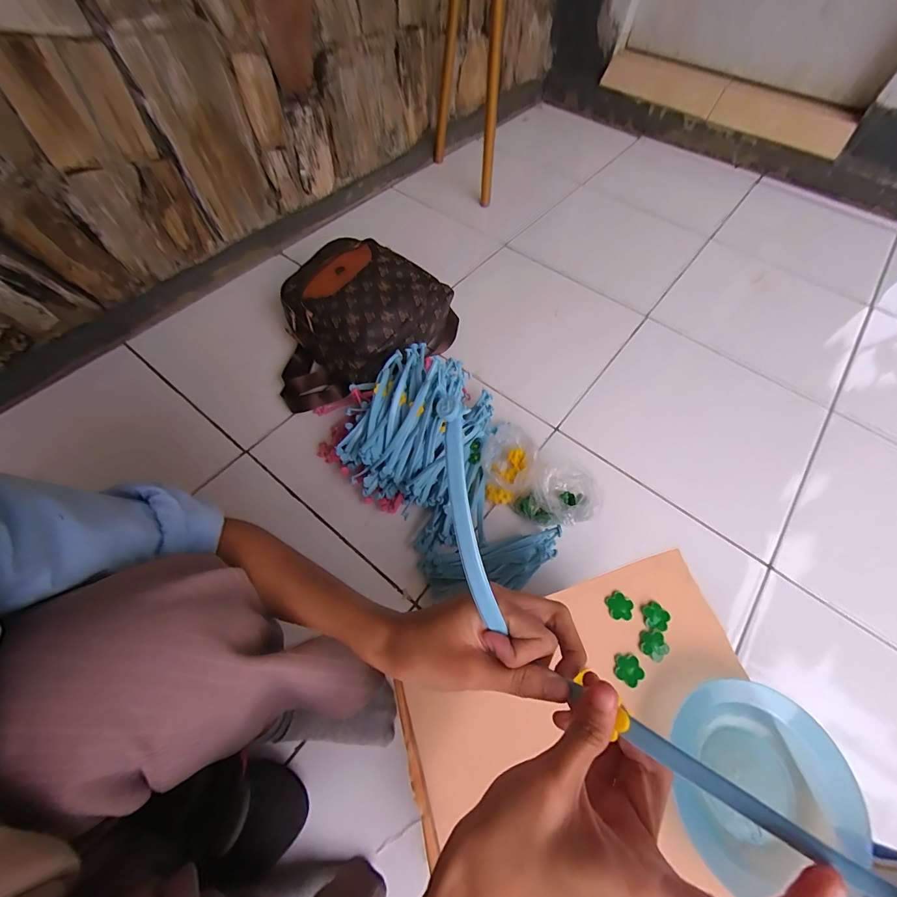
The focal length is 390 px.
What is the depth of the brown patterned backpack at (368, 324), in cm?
74.9
